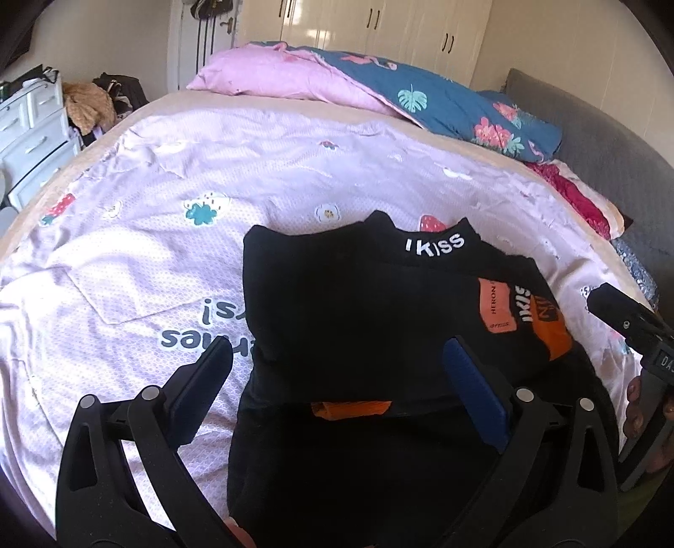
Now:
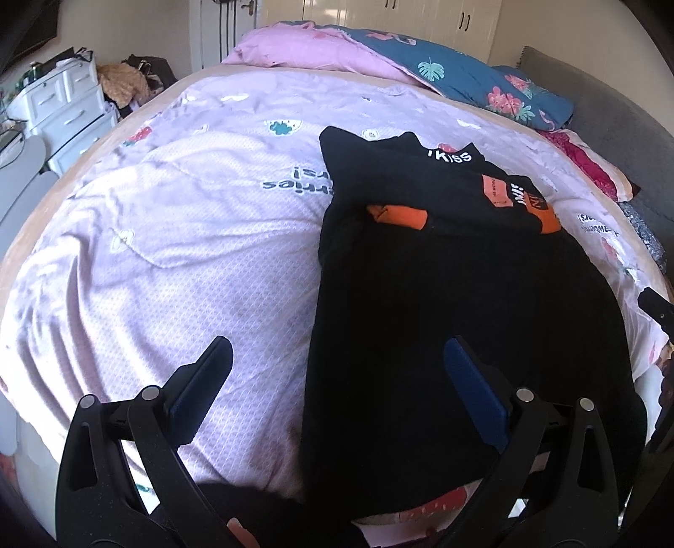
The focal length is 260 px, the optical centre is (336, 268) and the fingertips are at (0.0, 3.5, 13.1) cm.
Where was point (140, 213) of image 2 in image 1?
[44, 356]
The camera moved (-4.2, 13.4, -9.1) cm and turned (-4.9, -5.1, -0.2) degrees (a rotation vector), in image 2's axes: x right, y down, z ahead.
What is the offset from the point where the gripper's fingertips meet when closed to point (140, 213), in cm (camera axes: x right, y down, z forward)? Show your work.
Match in image 1: (44, 356)
Lens distortion: too large to triangulate
Estimated depth ≈ 23.0 cm
Right of the camera ≈ -22.4 cm
Down from the camera ≈ -6.3 cm
Offset = (right, down, depth) - fingertips = (-22.4, -6.3, 23.0) - (0.0, 3.5, 13.1) = (-22.4, -9.8, 9.9) cm
Would closing now pinch that exact spot? no
